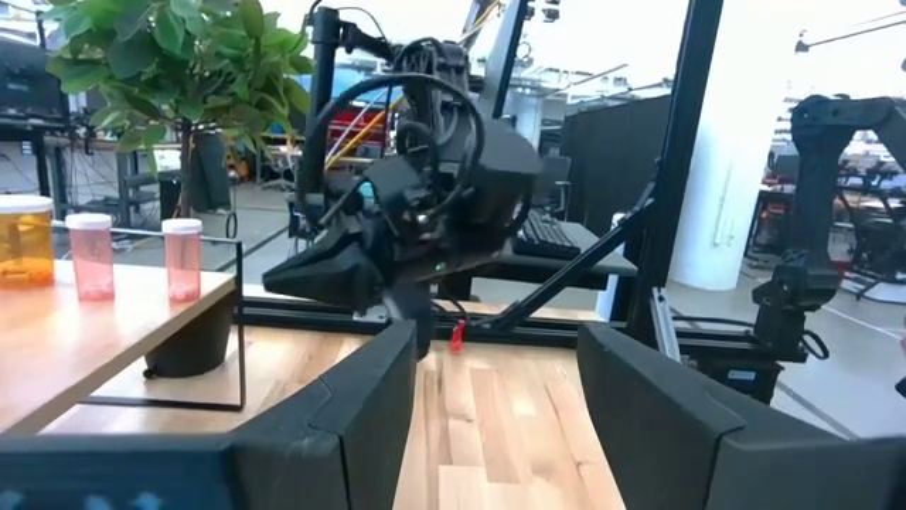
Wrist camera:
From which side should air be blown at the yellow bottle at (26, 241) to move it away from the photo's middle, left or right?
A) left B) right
B

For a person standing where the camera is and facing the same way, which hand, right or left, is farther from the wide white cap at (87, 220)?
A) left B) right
B

